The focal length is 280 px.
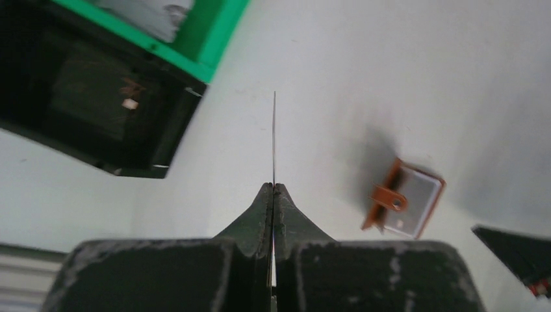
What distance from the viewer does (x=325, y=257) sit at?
0.033m

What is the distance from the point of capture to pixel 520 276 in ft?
1.123

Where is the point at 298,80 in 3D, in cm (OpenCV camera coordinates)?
(2.8, -9.9, 36.4)

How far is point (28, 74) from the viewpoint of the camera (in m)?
0.289

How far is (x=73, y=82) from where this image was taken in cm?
29.7

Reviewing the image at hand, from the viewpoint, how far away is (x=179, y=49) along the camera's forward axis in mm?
318

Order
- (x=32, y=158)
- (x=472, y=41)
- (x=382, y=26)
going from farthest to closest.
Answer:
(x=472, y=41)
(x=382, y=26)
(x=32, y=158)

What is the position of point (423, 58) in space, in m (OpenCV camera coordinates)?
(0.208, -0.141, 0.394)

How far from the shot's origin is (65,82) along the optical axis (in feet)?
0.972

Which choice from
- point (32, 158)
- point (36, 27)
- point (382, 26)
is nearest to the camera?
point (36, 27)

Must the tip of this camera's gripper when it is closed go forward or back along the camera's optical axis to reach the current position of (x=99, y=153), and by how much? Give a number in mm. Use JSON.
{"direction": "forward", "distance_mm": 121}

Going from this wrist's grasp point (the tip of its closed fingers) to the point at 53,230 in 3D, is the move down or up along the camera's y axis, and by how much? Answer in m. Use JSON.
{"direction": "down", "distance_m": 0.071}

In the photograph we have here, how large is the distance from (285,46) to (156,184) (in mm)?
239

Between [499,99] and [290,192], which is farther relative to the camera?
[499,99]

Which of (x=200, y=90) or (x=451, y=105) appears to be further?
(x=451, y=105)

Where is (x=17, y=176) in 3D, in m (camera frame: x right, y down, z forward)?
(-0.299, 0.022, 0.318)

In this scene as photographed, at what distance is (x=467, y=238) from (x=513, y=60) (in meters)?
0.294

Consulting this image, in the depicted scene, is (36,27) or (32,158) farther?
(32,158)

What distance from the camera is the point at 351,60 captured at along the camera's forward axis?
1.225 ft

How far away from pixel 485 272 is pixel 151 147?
0.581m

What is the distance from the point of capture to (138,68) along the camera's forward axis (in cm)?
30.8

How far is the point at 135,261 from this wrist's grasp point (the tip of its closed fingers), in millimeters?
118

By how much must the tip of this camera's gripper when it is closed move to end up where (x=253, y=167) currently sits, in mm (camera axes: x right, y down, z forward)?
(-29, -4, 223)

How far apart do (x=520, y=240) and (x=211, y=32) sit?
0.459m

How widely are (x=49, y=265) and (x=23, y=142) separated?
0.153 metres

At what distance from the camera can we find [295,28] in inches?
13.85

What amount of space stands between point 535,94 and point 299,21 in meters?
0.402
